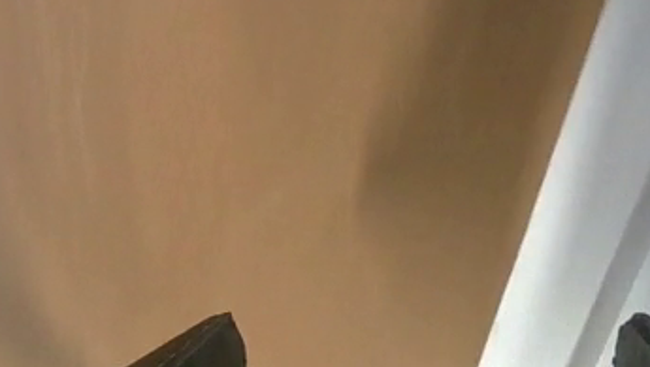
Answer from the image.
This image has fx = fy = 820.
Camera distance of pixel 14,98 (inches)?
~10.6 in
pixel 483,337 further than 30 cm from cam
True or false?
false
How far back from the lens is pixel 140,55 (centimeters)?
~21.9 cm
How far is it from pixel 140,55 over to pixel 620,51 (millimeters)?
~123 mm
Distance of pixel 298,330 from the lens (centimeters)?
~21.3 cm
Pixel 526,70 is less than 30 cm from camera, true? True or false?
true
